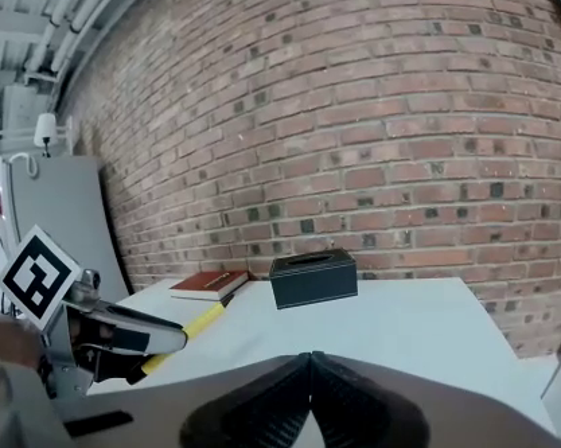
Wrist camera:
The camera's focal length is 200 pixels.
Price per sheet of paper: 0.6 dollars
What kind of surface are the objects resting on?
They are resting on a plain white tabletop.
Say how much deeper pixel 211,97 sits than the point at 191,327. I need it in centimetres. Reply in plain English.
44.9 cm farther.
how far pixel 179,248 from pixel 144,178
I need it in centimetres. Reply in plain English.
My estimate is 36.6 cm.
what is distance between pixel 409,198 and the point at 191,327
I need it in centimetres. Reply in plain English.
It comes to 53.6 cm.
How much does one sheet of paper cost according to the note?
One sheet of paper costs 0.6 dollars.
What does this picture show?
It shows a robot's-eye view of a white table holding a black box and a reddish-brown book, with another robotic gripper at the left.
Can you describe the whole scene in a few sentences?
A white table stands in front of a red brick wall, with a black box and a reddish-brown book on it. On the left, a robotic gripper with a black-and-white square marker is next to a yellow and black handheld object. Dark gripper parts also show at the bottom edge of the view.
